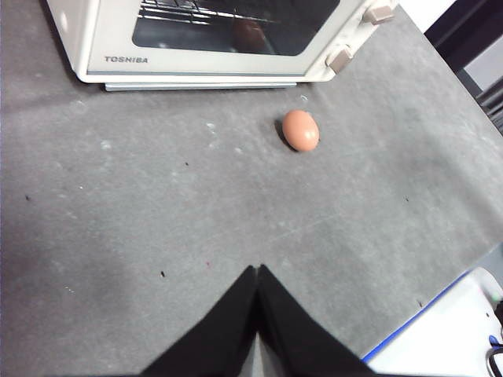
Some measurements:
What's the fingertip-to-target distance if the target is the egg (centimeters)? 35.3 cm
